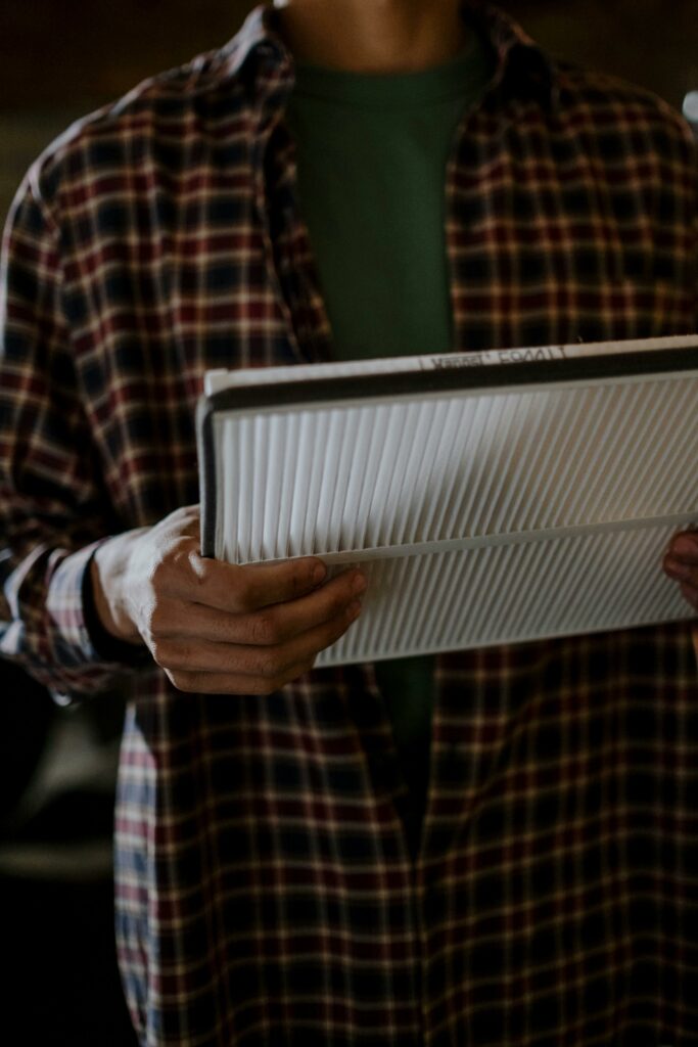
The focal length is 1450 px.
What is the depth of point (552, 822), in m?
1.122
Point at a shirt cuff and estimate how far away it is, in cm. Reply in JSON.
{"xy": [85, 618], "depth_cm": 101.9}
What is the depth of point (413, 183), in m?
1.106
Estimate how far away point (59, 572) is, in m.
1.039
